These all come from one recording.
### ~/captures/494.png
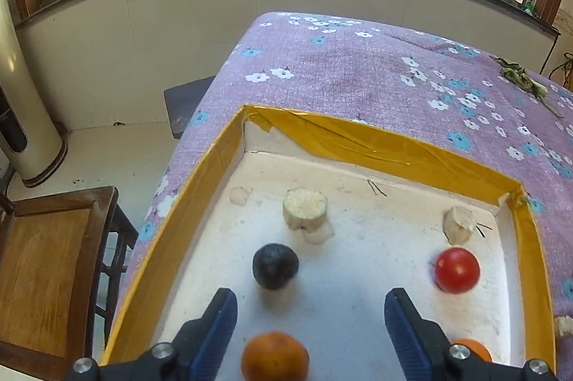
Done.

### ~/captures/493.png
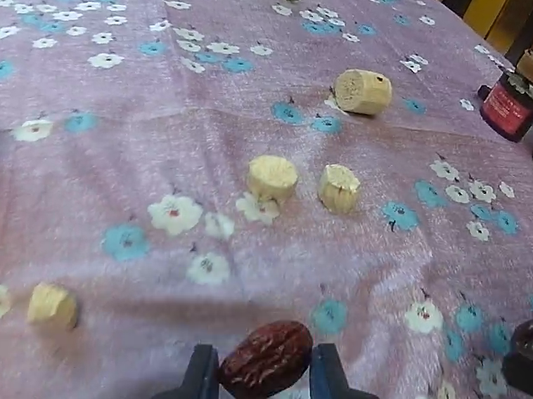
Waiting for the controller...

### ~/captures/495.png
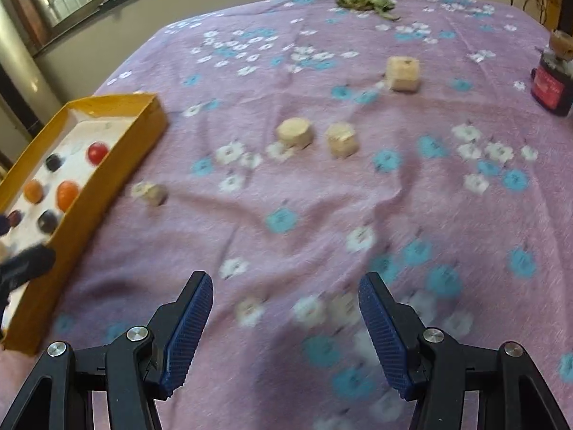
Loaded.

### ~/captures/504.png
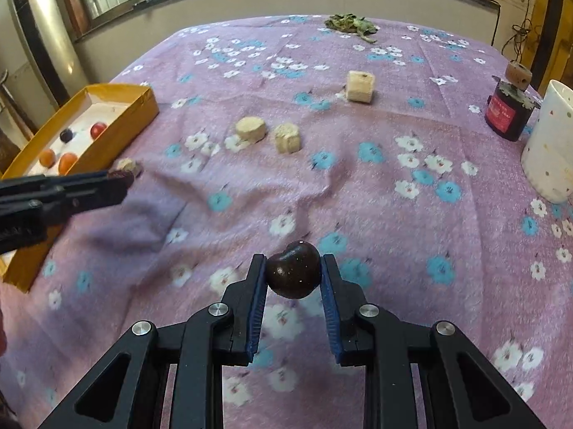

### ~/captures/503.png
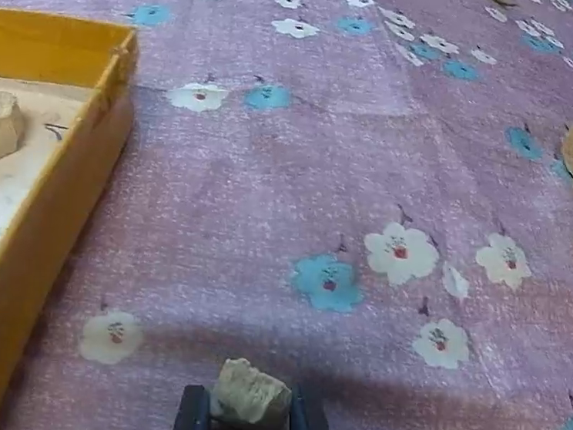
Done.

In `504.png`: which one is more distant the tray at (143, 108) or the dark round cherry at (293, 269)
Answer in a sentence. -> Checking the tray at (143, 108) against the dark round cherry at (293, 269), the farther from the camera turns out to be the tray.
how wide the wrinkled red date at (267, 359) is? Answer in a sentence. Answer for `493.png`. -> The width across the wrinkled red date at (267, 359) works out to 2.0 centimetres.
